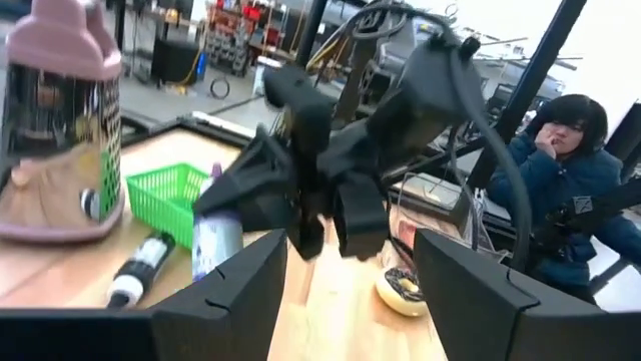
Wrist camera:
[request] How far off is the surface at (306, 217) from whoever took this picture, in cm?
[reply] Its depth is about 28.6 cm.
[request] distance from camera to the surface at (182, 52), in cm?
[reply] I'd say 382.0 cm.
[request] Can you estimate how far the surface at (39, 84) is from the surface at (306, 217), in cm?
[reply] About 27.1 cm apart.
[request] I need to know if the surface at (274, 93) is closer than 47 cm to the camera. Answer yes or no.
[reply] yes
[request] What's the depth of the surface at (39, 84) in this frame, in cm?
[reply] Around 29.2 cm.
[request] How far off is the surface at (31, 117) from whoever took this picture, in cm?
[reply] Somewhere near 30.2 cm.
